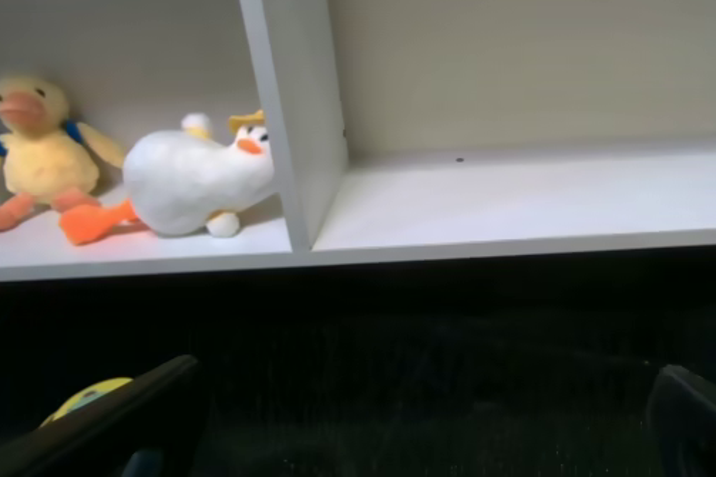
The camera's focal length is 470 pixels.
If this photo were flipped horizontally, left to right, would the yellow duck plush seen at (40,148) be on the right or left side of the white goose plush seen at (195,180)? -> right
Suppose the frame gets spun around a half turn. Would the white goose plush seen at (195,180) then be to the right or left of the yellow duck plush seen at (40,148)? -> left
